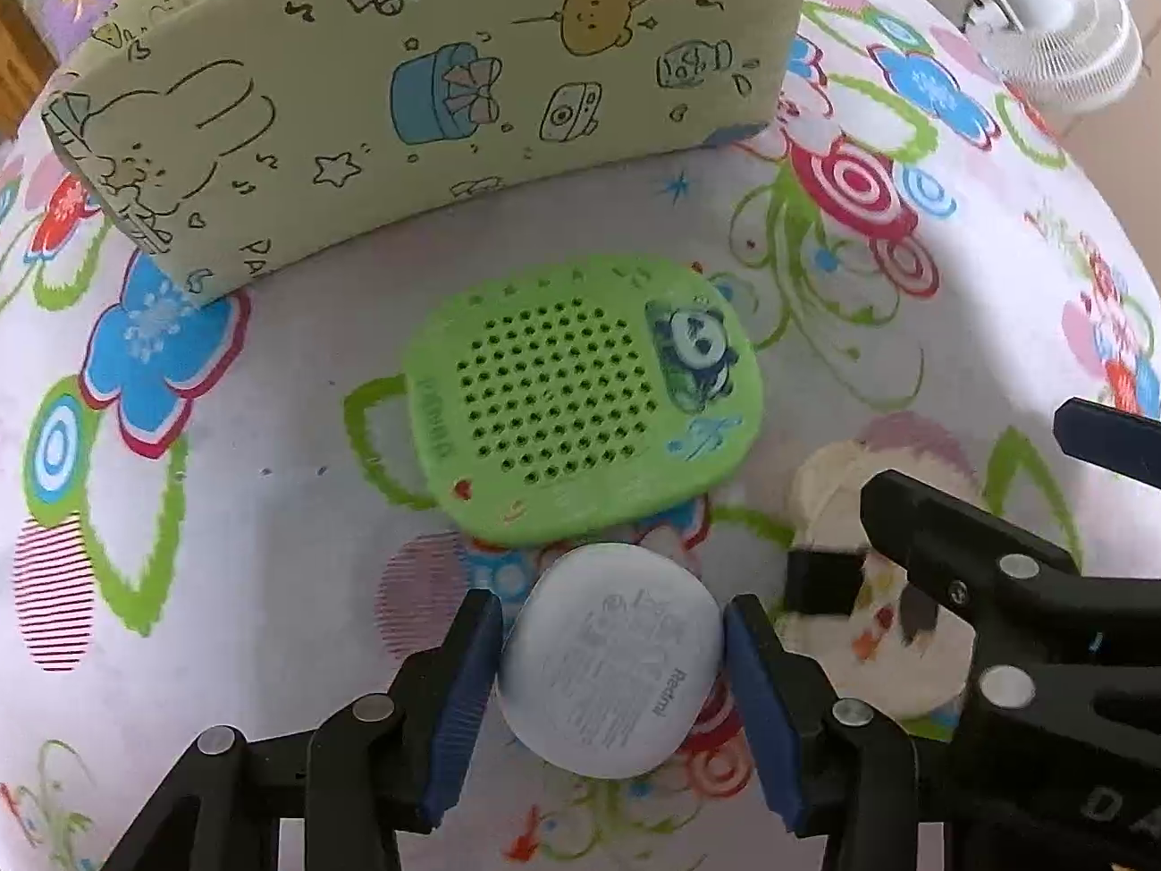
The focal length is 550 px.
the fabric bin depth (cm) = 10
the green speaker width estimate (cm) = 9
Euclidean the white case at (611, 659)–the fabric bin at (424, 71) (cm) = 14
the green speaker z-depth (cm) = 14
